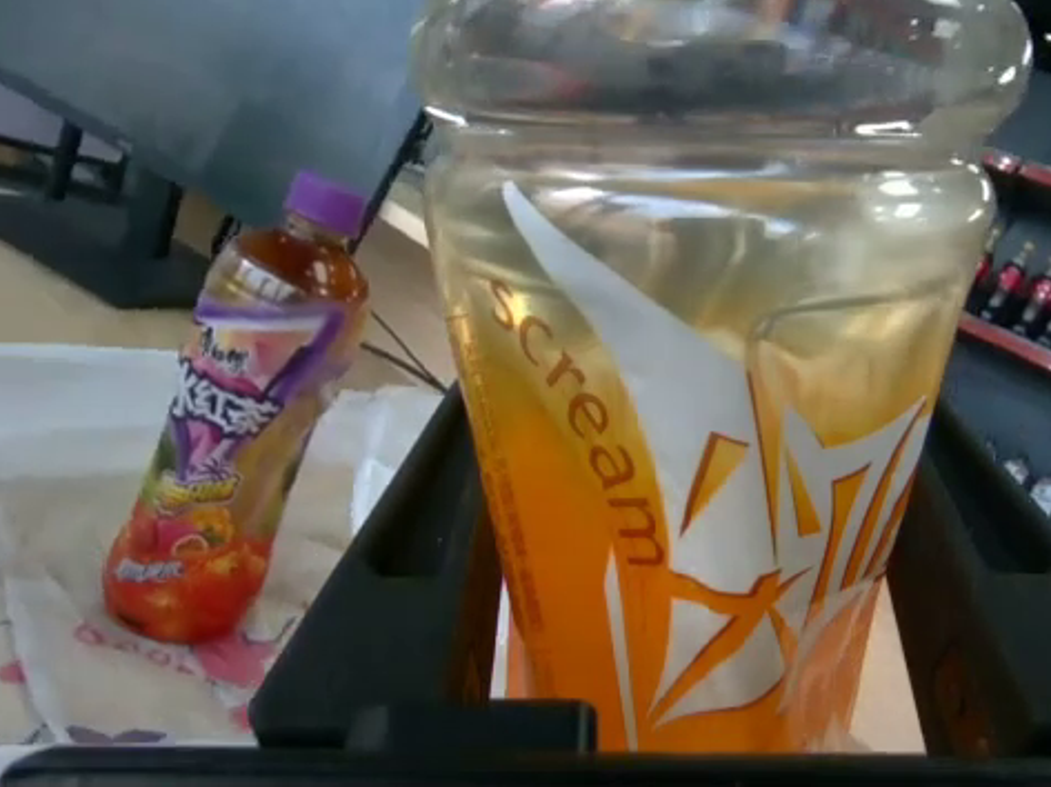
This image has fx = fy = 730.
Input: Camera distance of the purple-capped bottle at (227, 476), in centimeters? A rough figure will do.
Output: ~32 cm
